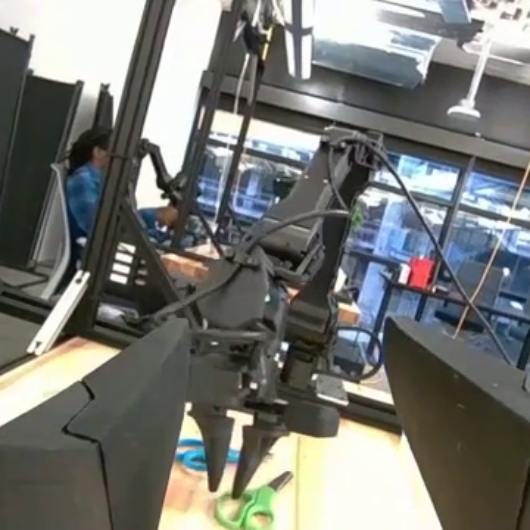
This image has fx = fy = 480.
The gap between the jaw tips and the green scissors is about 416 mm.
